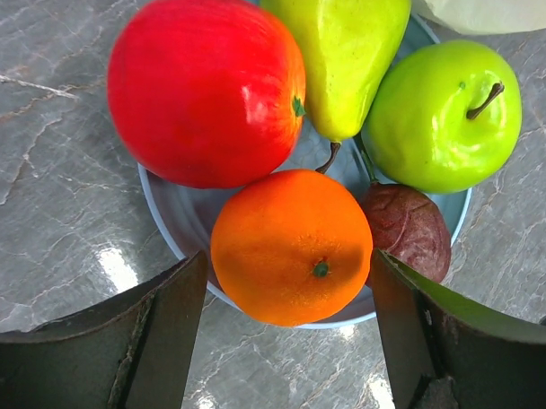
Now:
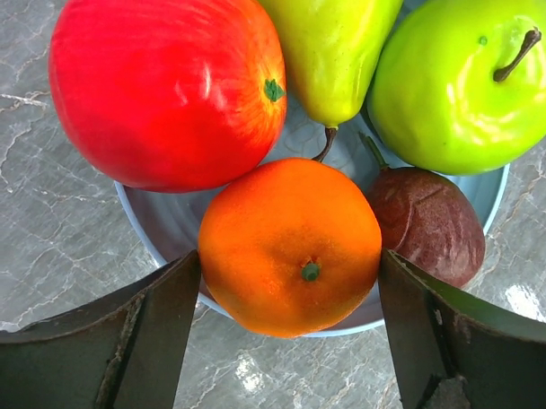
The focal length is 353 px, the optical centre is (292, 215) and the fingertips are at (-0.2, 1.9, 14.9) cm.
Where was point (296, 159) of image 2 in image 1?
[304, 170]
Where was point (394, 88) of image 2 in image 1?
[389, 114]
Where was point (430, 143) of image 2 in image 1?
[414, 163]
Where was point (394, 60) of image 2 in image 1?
[391, 91]
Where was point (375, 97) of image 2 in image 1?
[371, 120]
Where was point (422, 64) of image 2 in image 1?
[415, 96]
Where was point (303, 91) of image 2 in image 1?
[318, 109]
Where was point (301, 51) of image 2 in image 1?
[322, 74]
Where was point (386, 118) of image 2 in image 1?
[379, 139]
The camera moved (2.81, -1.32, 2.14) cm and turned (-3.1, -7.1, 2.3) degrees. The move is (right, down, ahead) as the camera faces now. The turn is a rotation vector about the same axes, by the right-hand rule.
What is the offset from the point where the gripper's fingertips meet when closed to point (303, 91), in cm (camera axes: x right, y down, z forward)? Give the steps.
Match in image 1: (318, 109)
Lens distortion: small
With the camera's turn undone = (318, 109) rotated by (3.1, 7.1, -2.3) degrees = (359, 84)
Parallax in x = 359 - 303 = 56 px
Pixels from centre = 359 - 292 = 67 px
Depth = (focal length · move right - pixels from centre · move ahead) / parallax = (353 · 2.81 - 67 · 2.14) / 56 = (991.93 - 143.38) / 56 = 848.55 / 56 = 15.2 cm
Right of the camera = (x - centre x) · depth / focal length = (303 - 292) · 15.2 / 353 = 0.5 cm
Down from the camera = (y - centre y) · depth / focal length = (91 - 215) · 15.2 / 353 = -5.3 cm
Offset = (right, down, depth) - fingertips = (0.5, -5.3, 15.2) - (-0.2, 1.9, 14.9) = (0.7, -7.2, 0.3) cm
Is that point where the fingertips would close? no
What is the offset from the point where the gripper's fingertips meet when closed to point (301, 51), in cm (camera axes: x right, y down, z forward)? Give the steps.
Match in image 1: (322, 74)
Lens distortion: small
With the camera's turn undone = (322, 74) rotated by (3.1, 7.1, -2.3) degrees = (362, 47)
Parallax in x = 362 - 301 = 61 px
Pixels from centre = 362 - 292 = 70 px
Depth = (focal length · move right - pixels from centre · move ahead) / parallax = (353 · 2.81 - 70 · 2.14) / 61 = (991.93 - 149.8) / 61 = 842.13 / 61 = 13.8 cm
Right of the camera = (x - centre x) · depth / focal length = (301 - 292) · 13.8 / 353 = 0.4 cm
Down from the camera = (y - centre y) · depth / focal length = (51 - 215) · 13.8 / 353 = -6.4 cm
Offset = (right, down, depth) - fingertips = (0.4, -6.4, 13.8) - (-0.2, 1.9, 14.9) = (0.6, -8.3, -1.1) cm
Is that point where the fingertips would close? no
